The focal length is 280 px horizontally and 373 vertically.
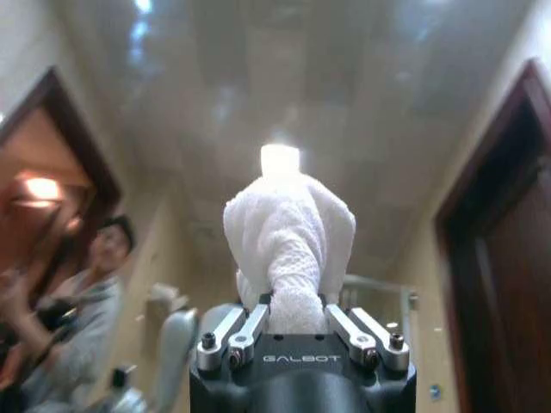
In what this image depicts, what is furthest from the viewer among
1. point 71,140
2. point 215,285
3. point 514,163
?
point 215,285

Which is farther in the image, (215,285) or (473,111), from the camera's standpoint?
(215,285)

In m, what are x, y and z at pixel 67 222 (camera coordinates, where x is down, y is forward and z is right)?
(0.067, 1.912, -1.433)

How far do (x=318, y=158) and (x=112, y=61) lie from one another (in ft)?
4.310

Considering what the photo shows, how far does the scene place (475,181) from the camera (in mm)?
1335

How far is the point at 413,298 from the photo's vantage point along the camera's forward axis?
1882 millimetres

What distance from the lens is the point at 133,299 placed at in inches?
76.15

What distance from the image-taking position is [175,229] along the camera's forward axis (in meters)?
2.404

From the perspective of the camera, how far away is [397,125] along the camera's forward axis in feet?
5.085

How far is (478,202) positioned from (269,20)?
1.238m

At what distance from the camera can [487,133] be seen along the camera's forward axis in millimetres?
1228

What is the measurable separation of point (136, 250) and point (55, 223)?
0.543m

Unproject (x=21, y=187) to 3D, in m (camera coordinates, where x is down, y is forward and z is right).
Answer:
(-0.124, 2.094, -1.914)

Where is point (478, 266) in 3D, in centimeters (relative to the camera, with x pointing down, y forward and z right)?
(20.7, 133.9, 97.8)

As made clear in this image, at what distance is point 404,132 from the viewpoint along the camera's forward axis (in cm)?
156.8

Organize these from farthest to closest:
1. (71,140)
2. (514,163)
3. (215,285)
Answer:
(215,285) → (71,140) → (514,163)

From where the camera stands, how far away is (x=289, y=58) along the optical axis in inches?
56.08

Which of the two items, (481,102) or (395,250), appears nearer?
(481,102)

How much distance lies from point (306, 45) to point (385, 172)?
807 mm

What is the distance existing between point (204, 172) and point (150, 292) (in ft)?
2.587

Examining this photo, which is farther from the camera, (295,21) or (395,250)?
(395,250)

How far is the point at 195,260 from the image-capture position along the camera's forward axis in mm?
2860

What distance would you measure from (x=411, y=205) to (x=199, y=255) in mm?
2035
